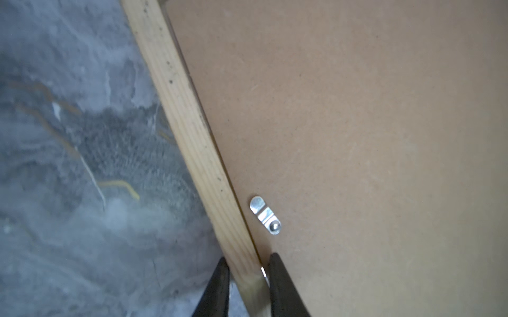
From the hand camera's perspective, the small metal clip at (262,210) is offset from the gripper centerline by two centimetres up.
